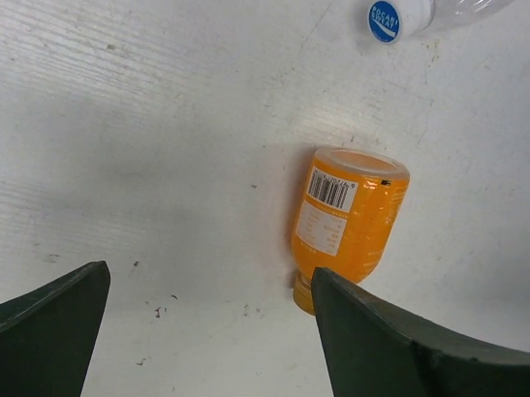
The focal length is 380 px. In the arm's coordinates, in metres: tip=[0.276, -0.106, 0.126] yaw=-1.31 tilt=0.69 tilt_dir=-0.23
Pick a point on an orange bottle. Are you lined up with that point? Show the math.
Orange bottle: at (349, 221)
Where the gripper would land, going straight down: (153, 210)
Offset right in the image ≈ 0.109 m
Offset up in the image ≈ -0.003 m
Image right, in the arm's axes = (cos(yaw), sin(yaw)) = (cos(-1.31), sin(-1.31)) = (0.258, -0.966)
Image up, in the arm's axes = (-sin(yaw), cos(yaw)) = (0.966, 0.258)
Move = offset right · image right + offset up · image up = 0.109 · (0.258, -0.966) + (-0.003) · (0.966, 0.258) = (0.025, -0.106) m
Target = tip + move = (0.276, -0.106) + (0.025, -0.106) = (0.301, -0.212) m
Distance to move = √(0.025² + (-0.106)²) = 0.109 m
Lined up (within 0.02 m)? 0.109 ≥ 0.02, so no
